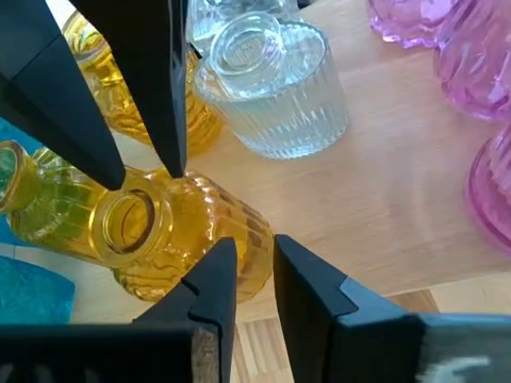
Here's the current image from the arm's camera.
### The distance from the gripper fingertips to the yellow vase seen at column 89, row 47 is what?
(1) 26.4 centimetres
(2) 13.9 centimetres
(2) 13.9 centimetres

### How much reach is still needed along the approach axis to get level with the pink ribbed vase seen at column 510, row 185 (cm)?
1.3 centimetres.

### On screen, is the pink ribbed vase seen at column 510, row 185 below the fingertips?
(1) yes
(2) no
(2) no

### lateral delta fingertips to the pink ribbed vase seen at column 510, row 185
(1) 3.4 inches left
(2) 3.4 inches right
(2) 3.4 inches right

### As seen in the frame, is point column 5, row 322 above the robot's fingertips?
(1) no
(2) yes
(1) no

